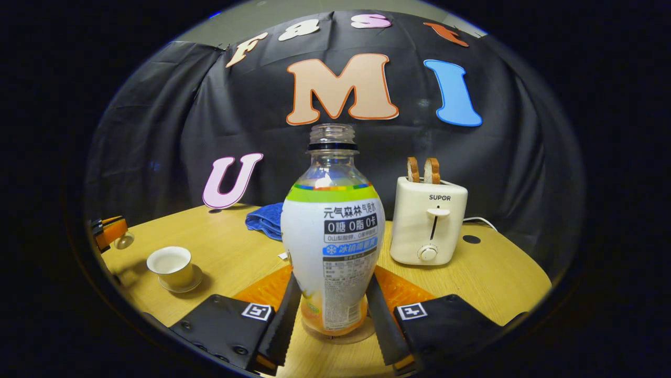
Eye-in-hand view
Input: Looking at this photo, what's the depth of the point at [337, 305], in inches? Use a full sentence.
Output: The distance from the camera to the point at [337, 305] is 3.5 in.
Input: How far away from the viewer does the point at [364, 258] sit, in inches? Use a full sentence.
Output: Seen from the camera, the point at [364, 258] lies at a depth of 3.2 in.
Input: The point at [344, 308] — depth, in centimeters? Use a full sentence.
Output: The distance from the camera to the point at [344, 308] is 9.3 cm.
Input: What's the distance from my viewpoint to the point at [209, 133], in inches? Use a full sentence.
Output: The point at [209, 133] has a depth from the camera of 22.0 in.
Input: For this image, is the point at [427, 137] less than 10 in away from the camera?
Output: Nope
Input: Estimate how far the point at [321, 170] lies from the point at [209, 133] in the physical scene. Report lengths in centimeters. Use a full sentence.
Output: The vector from the point at [209, 133] to the point at [321, 170] has a length of 78.7 cm.
